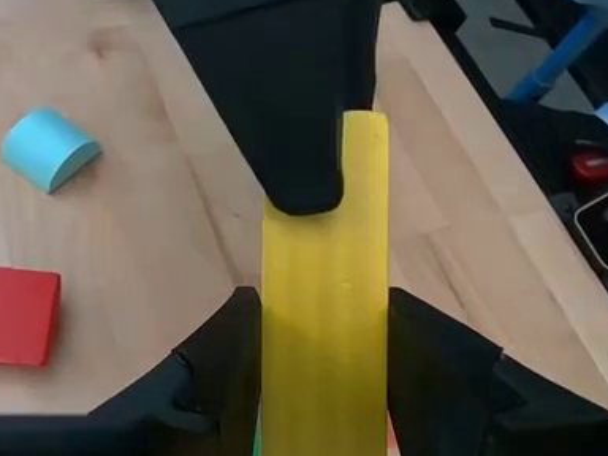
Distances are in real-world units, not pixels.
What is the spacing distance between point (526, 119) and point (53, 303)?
620 mm

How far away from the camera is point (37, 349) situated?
183 mm

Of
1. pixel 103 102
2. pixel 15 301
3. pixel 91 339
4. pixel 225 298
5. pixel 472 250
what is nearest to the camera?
pixel 15 301

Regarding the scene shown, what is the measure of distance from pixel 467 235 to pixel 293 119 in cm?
25.2

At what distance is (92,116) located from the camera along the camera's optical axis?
264 mm

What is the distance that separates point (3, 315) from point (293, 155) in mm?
154

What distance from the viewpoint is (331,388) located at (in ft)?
0.30

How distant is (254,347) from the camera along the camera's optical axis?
0.09m

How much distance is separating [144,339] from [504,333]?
194 millimetres

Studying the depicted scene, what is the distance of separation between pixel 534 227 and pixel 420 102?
0.11 meters

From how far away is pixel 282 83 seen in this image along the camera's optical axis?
8.5 centimetres

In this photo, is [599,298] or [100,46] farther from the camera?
[599,298]

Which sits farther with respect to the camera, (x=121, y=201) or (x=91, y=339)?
(x=121, y=201)

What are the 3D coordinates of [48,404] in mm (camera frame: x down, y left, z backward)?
(70, 101, -194)

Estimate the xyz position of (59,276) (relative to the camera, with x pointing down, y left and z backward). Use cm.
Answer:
(2.0, 9.9, -20.0)

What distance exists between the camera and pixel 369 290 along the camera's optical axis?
9.5 cm

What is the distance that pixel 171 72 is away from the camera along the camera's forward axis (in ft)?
0.97

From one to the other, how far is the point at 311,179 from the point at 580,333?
0.28 meters

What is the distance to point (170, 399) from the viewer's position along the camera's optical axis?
0.06m

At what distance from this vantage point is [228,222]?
10.32 inches

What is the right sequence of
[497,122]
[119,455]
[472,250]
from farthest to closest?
[497,122]
[472,250]
[119,455]

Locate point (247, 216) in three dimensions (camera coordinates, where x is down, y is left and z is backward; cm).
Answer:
(-0.6, 3.0, -26.8)

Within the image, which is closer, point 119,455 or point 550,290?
point 119,455
